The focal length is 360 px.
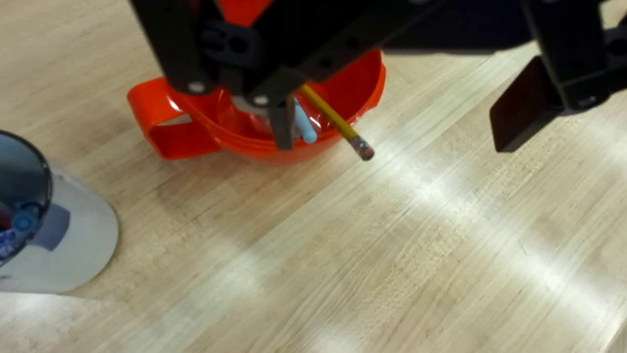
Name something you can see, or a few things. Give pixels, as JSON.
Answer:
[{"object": "orange-red bowl", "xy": [365, 81]}, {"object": "yellow pencil", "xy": [338, 120]}, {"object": "light blue pen", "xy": [304, 124]}]

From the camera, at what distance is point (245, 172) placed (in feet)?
0.928

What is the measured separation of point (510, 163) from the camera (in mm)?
304

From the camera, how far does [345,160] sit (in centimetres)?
29.5

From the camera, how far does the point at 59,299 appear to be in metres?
0.236
